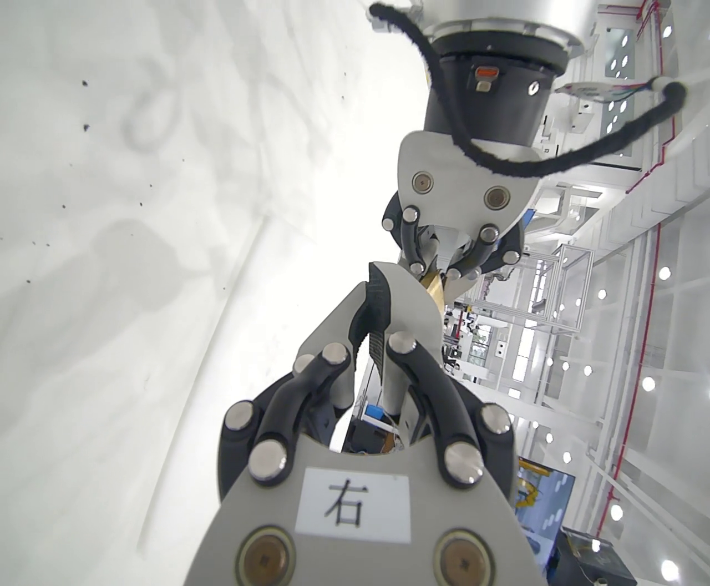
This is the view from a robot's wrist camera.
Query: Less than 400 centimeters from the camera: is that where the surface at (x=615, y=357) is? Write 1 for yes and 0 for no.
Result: 0
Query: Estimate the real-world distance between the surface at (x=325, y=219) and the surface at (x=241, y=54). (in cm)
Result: About 16.7 centimeters, straight-line.
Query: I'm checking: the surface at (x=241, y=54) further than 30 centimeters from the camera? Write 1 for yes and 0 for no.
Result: 0
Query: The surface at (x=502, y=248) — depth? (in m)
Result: Roughly 0.149 meters from the viewpoint.
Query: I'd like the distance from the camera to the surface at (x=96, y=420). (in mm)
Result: Looks like 148 millimeters.
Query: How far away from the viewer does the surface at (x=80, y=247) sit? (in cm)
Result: About 12.7 centimeters from the camera.
